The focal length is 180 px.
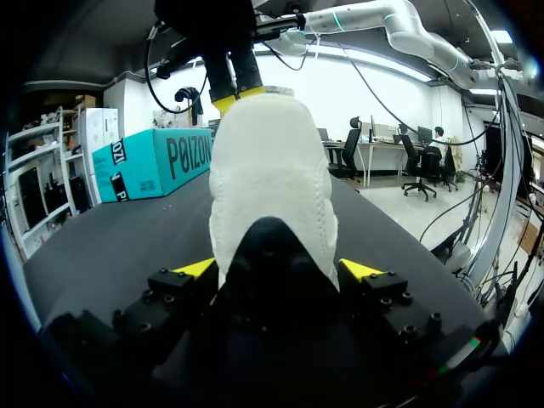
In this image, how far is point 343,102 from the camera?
277.3 centimetres

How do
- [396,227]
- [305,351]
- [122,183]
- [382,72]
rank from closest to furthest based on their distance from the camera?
[305,351]
[396,227]
[122,183]
[382,72]

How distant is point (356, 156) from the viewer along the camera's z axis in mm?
2857

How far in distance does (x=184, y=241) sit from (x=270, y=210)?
0.531 ft

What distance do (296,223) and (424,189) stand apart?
117.52 inches

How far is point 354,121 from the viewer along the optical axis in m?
2.085

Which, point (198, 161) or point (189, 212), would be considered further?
point (198, 161)

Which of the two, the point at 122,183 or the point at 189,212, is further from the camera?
the point at 122,183

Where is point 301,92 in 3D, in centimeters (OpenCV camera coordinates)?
(45.0, -189.7, 272.4)

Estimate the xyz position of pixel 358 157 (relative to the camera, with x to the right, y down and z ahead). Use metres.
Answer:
(1.450, -0.747, 2.858)

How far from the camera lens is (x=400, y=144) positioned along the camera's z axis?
8.593 feet

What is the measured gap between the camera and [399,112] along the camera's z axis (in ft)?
8.908

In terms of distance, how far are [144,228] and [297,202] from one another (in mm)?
253

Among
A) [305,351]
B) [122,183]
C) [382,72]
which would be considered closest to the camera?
[305,351]

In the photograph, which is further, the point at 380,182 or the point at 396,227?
the point at 380,182

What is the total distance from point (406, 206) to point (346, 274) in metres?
2.516

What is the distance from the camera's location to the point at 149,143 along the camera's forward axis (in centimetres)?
30.3

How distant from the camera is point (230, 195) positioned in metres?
0.067

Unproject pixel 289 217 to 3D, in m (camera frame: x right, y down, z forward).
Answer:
(0.005, 0.006, 0.065)

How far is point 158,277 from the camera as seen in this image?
0.062 m

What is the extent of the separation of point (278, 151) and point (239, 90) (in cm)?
9.6

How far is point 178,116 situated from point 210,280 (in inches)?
137.90

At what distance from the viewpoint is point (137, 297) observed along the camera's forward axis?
97 mm
